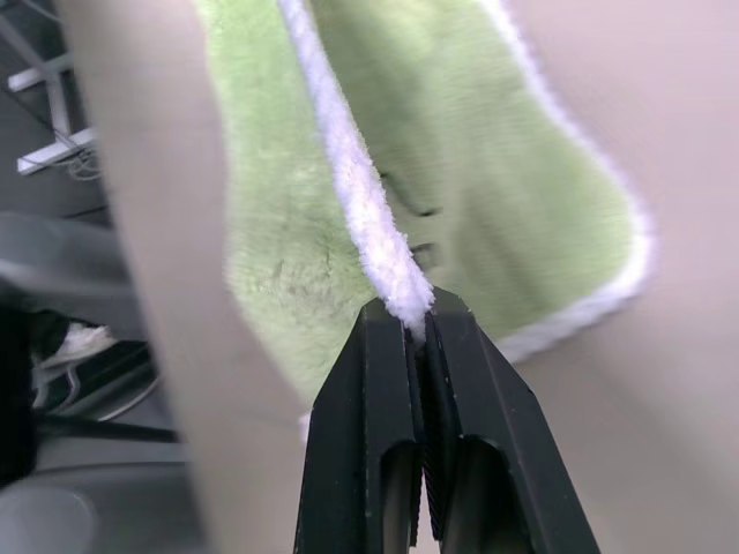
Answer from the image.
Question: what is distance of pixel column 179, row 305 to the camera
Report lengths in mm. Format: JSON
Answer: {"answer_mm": 177}

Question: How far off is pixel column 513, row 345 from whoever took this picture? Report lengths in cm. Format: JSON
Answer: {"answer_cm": 15.0}

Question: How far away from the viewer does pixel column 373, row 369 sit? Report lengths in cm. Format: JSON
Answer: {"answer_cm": 6.7}

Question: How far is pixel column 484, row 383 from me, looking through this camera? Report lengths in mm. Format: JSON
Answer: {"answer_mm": 65}

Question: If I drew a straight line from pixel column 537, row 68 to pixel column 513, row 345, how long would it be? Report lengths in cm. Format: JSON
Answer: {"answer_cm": 12.1}

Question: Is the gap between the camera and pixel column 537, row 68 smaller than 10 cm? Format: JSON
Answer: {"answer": false}

